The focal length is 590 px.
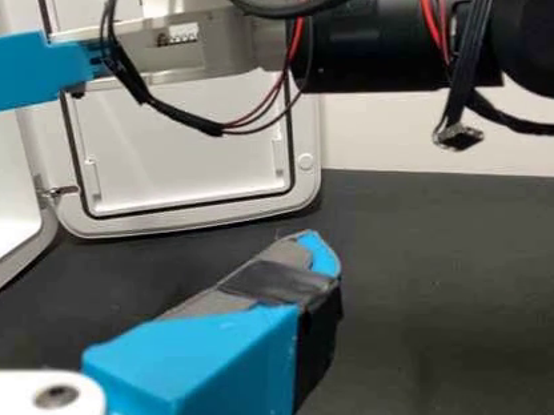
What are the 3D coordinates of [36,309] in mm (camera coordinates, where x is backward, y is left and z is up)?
(-481, 198, -84)

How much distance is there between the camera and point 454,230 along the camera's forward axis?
558 mm

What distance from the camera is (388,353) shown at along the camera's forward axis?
1.339 ft

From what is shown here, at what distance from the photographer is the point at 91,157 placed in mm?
561

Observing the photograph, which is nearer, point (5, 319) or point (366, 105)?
point (5, 319)

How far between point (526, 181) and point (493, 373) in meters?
0.32

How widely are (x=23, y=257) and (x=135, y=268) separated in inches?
4.37

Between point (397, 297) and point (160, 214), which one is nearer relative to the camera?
point (397, 297)

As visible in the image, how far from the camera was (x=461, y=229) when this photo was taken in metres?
0.56

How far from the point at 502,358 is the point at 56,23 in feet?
1.42

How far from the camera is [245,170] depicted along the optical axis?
0.57 metres

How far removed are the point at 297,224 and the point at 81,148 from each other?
222 mm

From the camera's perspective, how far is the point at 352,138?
696 millimetres

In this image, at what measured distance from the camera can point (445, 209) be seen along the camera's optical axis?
0.60 meters

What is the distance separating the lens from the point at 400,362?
1.306 ft

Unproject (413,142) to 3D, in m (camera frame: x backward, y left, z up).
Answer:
(-0.682, -0.151, 0.073)

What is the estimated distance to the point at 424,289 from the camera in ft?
1.56

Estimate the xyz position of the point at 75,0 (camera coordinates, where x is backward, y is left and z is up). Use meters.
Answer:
(-0.499, 0.174, 0.179)

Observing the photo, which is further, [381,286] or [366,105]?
[366,105]

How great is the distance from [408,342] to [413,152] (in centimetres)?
31.7

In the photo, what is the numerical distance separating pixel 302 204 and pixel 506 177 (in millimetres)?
234
